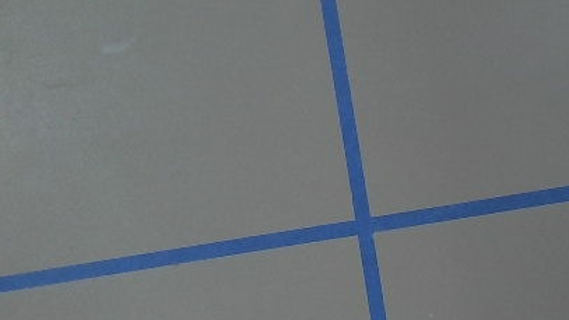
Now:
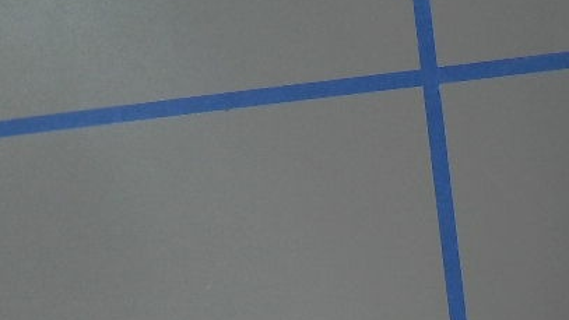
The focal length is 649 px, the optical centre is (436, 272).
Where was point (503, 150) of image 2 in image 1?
[434, 291]
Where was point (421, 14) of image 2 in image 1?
[353, 170]
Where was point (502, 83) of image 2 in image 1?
[430, 230]
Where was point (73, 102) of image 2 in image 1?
[31, 263]
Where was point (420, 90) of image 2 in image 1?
[355, 238]
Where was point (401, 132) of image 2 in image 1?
[339, 278]
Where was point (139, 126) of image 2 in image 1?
[94, 283]
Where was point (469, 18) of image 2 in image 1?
[397, 172]
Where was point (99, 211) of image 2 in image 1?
out of view
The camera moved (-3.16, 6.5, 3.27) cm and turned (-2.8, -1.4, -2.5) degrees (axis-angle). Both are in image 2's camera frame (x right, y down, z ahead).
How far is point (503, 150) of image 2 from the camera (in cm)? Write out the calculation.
Same point in image 1: (434, 291)
Lens distortion: small
With the camera's turn undone = (434, 291) rotated by (2.8, 1.4, 2.5) degrees = (450, 260)
Disparity in y = 260 - 150 = 110 px
Pixels from centre = 260 - 272 = -12 px
Depth = (focal length · move down - pixels from centre · move ahead) / disparity = (649 · 6.5 - (-12) · 3.27) / 110 = (4218.5 - (-39.24)) / 110 = 4257.74 / 110 = 38.7 cm
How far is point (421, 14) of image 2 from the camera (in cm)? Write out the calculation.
Same point in image 1: (353, 170)
Lens distortion: small
With the camera's turn undone = (353, 170) rotated by (2.8, 1.4, 2.5) degrees = (374, 134)
Disparity in y = 134 - 14 = 120 px
Pixels from centre = 134 - 272 = -138 px
Depth = (focal length · move down - pixels from centre · move ahead) / disparity = (649 · 6.5 - (-138) · 3.27) / 120 = (4218.5 - (-451.26)) / 120 = 4669.76 / 120 = 38.9 cm
